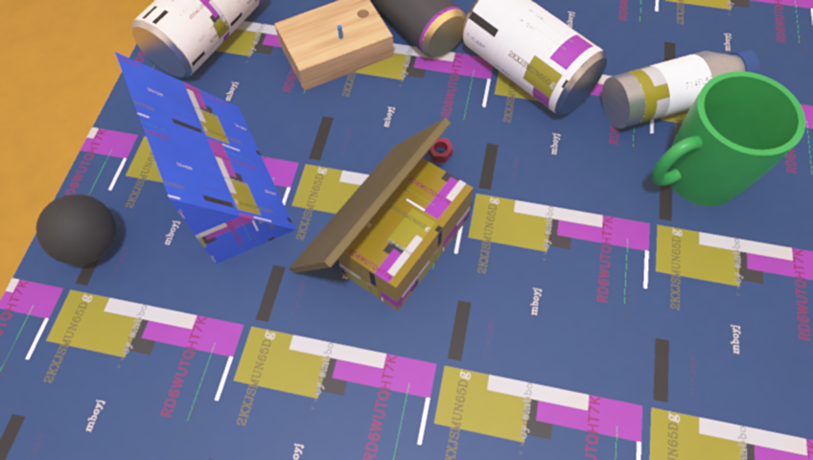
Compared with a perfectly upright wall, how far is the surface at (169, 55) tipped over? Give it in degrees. 0 deg.
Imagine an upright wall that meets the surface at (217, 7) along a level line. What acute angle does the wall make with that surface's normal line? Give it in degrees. 56 deg.
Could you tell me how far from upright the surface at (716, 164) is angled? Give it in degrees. 3 deg.
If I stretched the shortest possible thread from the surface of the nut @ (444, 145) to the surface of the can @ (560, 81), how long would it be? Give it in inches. 3.3 inches.
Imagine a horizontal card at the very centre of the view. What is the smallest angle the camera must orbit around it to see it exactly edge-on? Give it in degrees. 63 deg.
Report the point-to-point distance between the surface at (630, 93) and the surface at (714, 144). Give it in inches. 3.7 inches.
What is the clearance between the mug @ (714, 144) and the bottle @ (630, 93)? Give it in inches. 0.8 inches.
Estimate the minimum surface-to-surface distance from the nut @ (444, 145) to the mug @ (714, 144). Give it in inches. 6.5 inches.
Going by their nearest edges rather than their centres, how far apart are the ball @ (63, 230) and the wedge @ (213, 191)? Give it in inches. 2.3 inches.
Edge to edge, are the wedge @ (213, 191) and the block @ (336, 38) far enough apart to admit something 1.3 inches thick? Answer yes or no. Yes.
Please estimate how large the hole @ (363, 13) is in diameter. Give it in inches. 0.5 inches.
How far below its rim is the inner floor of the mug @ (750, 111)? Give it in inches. 3.3 inches.
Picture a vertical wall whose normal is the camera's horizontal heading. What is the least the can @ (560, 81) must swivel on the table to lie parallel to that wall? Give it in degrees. 47 deg.
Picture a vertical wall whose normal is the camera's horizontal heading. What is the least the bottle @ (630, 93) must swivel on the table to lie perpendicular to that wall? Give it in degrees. 74 deg.
